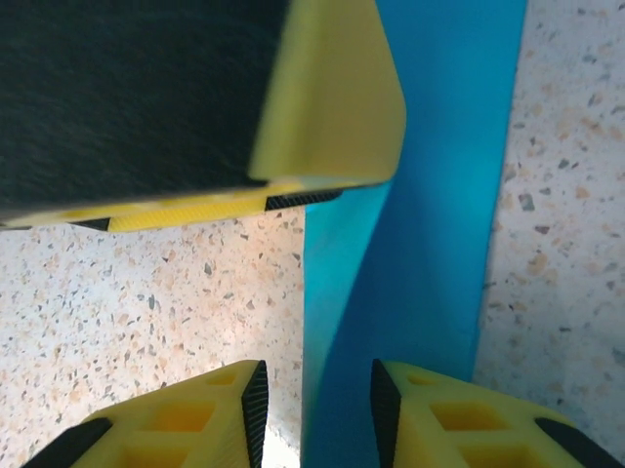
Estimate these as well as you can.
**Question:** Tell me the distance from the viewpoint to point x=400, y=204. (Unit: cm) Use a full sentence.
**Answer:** Along the camera's viewing axis, point x=400, y=204 is 10.6 centimetres out.

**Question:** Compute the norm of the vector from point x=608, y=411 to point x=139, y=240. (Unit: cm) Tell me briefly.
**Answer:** Straight-line distance, point x=608, y=411 to point x=139, y=240: 15.0 centimetres.

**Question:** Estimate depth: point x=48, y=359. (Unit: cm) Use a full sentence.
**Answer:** Seen from the camera, point x=48, y=359 lies at a depth of 15.4 centimetres.

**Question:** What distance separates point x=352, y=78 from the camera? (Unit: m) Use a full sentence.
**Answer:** Looking through the camera, point x=352, y=78 is about 0.052 metres away.

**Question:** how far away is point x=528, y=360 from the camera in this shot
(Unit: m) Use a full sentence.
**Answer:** In camera coordinates, point x=528, y=360 has a depth of 0.089 metres.

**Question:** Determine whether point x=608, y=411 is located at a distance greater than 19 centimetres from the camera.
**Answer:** no

